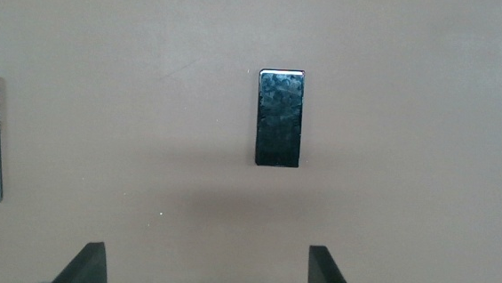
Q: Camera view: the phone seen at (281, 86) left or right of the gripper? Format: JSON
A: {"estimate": "right"}
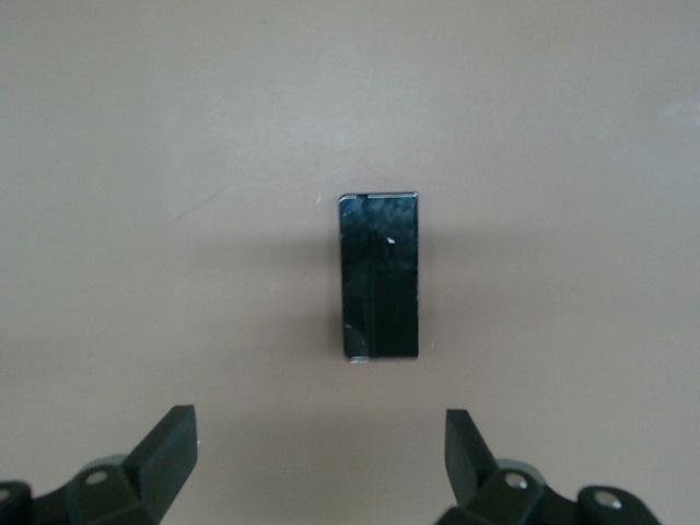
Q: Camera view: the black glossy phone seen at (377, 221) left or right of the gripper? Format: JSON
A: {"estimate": "right"}
